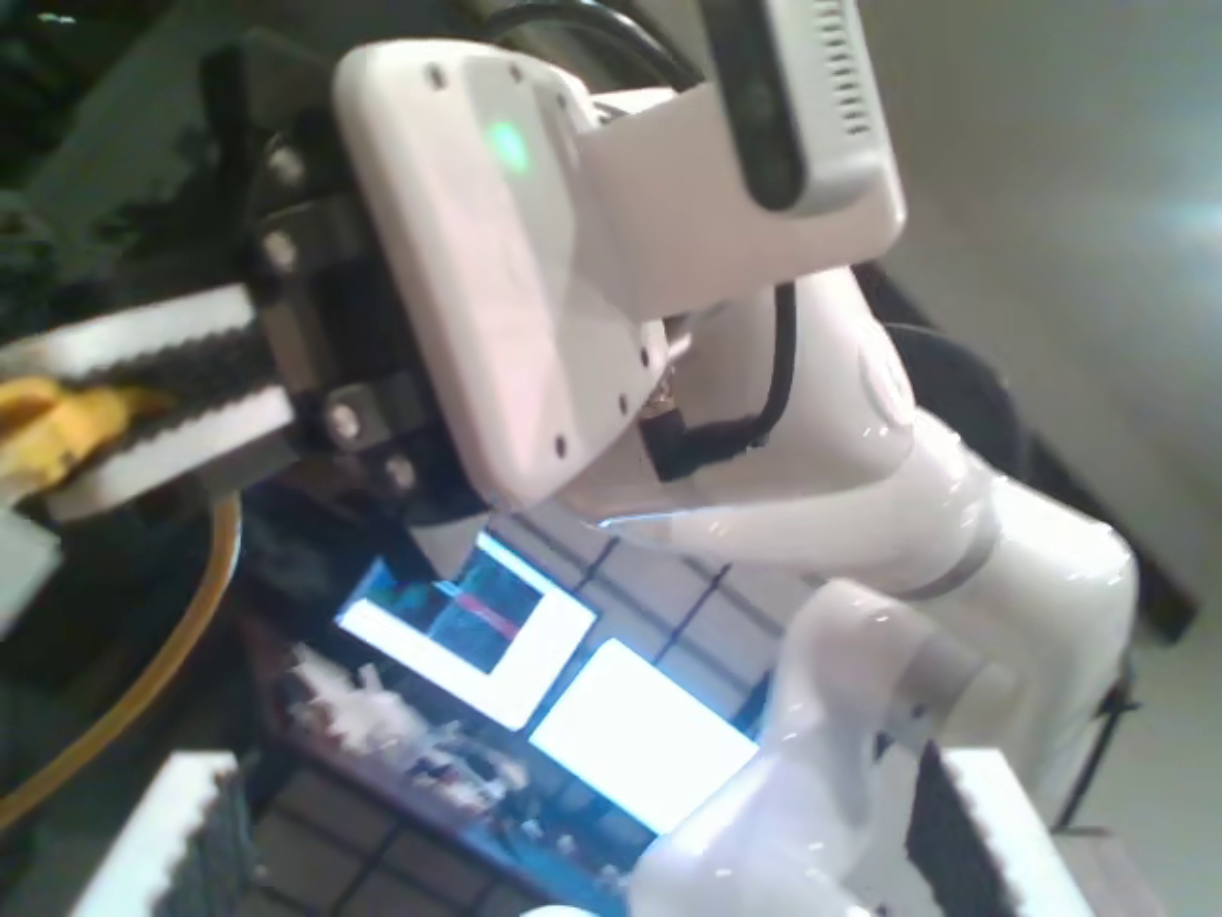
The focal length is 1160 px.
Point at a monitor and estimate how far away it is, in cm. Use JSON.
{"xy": [634, 736], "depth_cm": 243.9}
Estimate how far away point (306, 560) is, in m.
2.31
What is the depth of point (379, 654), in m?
2.08
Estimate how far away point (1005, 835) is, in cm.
10.6
